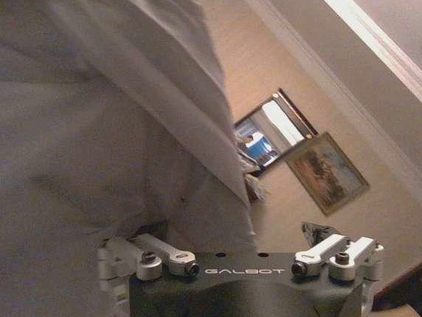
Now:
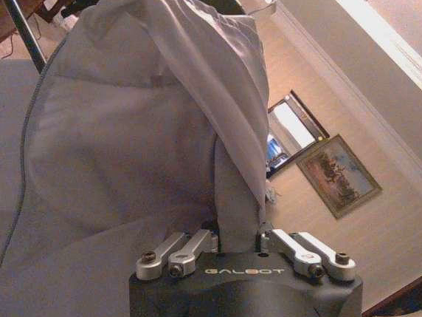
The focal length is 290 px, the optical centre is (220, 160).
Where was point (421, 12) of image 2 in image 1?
[406, 10]
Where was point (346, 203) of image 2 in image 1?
[335, 200]
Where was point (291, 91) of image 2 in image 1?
[278, 88]
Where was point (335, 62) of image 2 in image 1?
[323, 60]
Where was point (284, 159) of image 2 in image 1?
[274, 156]
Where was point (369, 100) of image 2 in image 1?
[356, 98]
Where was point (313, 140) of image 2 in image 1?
[301, 137]
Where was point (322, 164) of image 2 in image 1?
[311, 161]
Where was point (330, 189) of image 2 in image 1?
[319, 186]
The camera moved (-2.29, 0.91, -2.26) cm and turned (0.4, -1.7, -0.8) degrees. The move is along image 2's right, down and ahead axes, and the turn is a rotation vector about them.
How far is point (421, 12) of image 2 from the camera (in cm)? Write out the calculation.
Same point in image 1: (406, 10)
Lens distortion: small
Without the rotation = (406, 10) rotated by (-0.4, 1.7, 0.8) degrees = (420, 12)
Shift in x = 420 - 421 = -1 px, too small to triangulate
Depth ≈ 214.4 cm
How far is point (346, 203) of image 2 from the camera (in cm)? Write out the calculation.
Same point in image 1: (335, 200)
Lens distortion: small
Without the rotation = (335, 200) rotated by (-0.4, 1.7, 0.8) degrees = (345, 204)
Shift in x = 345 - 346 = -1 px, too small to triangulate
Depth ≈ 341.4 cm
